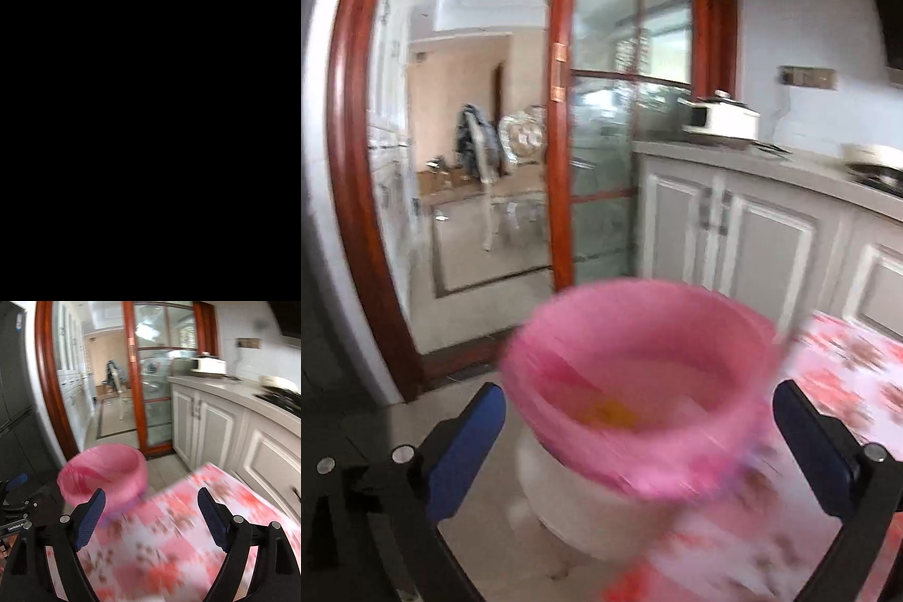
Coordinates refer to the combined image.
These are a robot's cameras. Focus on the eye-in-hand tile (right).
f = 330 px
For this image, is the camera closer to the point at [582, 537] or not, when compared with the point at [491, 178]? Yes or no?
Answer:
Yes
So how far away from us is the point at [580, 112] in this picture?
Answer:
42.2 inches
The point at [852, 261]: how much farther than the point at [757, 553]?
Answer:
14.5 inches
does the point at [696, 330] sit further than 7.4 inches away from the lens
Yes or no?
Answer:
Yes
